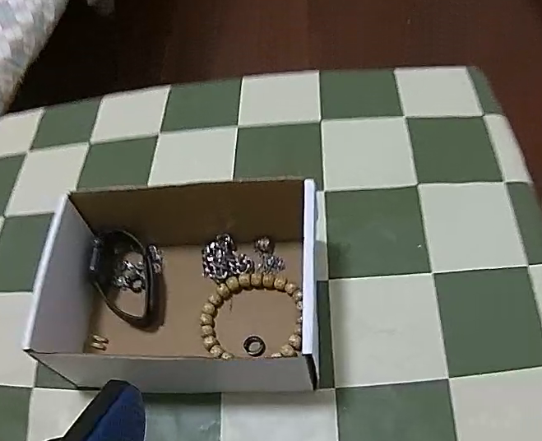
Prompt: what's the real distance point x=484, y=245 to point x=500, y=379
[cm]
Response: Around 10.4 cm.

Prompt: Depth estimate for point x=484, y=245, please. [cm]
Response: Around 35.4 cm.

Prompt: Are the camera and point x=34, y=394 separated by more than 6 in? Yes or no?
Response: Yes.

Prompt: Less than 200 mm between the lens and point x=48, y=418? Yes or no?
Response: No.

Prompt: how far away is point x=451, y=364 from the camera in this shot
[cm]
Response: Around 30.9 cm.

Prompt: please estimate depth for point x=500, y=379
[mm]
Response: Around 297 mm.

